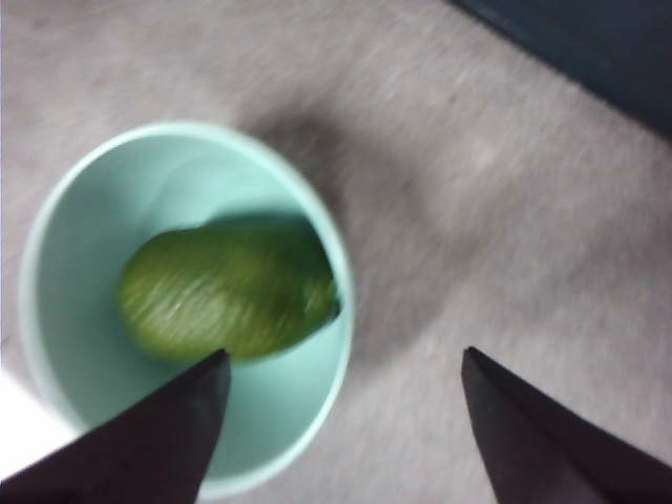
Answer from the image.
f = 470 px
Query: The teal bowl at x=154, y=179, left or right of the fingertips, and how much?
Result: left: 2.9 in
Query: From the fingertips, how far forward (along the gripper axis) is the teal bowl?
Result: 2.9 in
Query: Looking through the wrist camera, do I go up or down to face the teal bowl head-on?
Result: up
